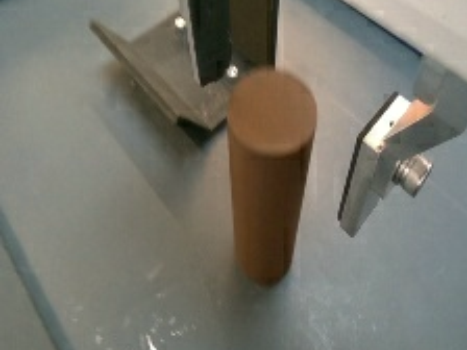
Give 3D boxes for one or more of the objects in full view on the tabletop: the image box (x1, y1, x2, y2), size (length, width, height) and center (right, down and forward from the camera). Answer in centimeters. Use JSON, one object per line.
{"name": "brown wooden cylinder", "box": [227, 69, 317, 283], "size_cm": [3.8, 3.7, 10.1], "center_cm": [2.0, 1.2, 18.2]}

